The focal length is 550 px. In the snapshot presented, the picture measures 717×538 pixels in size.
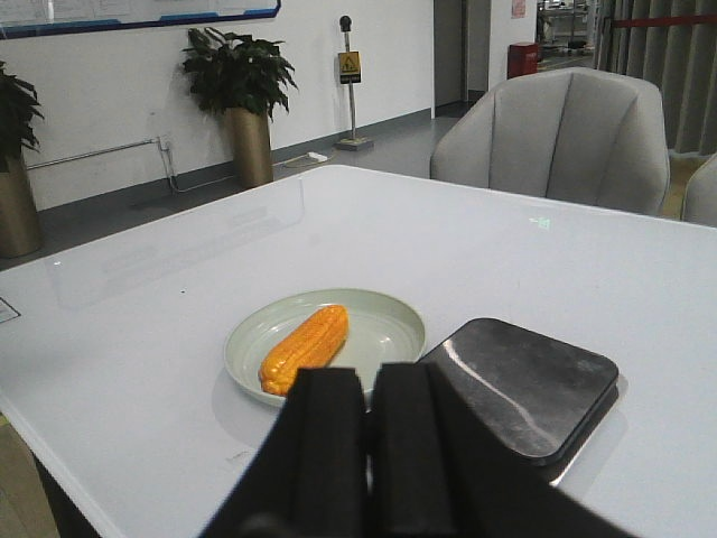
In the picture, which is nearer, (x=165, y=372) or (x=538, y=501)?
(x=538, y=501)

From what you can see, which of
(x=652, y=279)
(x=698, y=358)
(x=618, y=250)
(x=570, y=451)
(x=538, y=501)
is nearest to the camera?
(x=538, y=501)

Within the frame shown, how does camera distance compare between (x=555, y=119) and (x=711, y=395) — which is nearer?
(x=711, y=395)

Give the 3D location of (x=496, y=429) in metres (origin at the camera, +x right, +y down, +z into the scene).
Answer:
(0.100, 0.123, 0.392)

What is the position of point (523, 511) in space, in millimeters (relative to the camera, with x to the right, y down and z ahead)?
(22, 33, 71)

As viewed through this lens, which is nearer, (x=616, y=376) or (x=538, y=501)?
(x=538, y=501)

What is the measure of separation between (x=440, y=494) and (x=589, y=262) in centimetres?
68.8

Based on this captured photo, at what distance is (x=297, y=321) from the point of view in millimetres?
602

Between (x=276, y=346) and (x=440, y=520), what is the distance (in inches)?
16.92

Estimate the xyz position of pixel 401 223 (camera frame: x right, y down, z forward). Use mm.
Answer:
(74, -52, 883)

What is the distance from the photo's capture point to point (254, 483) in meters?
0.079

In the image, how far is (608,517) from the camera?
1.191 ft

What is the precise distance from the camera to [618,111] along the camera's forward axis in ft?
3.551

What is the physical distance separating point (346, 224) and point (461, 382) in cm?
48.7

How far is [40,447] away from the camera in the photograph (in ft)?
1.534

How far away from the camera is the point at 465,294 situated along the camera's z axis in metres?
0.654

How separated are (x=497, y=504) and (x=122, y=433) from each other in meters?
0.472

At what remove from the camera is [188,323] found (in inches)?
25.12

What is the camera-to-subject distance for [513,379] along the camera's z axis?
0.440m

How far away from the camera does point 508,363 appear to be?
460 mm

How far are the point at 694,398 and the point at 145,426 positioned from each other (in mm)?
463

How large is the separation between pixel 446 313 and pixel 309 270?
0.698 ft

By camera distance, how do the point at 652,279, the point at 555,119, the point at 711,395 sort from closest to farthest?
the point at 711,395 < the point at 652,279 < the point at 555,119
